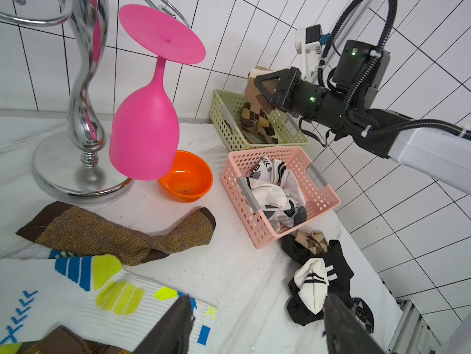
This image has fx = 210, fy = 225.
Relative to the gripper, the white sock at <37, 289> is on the left.
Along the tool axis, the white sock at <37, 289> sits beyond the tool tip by 11 centimetres.
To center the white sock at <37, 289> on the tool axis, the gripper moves 25 centimetres left and 13 centimetres down.
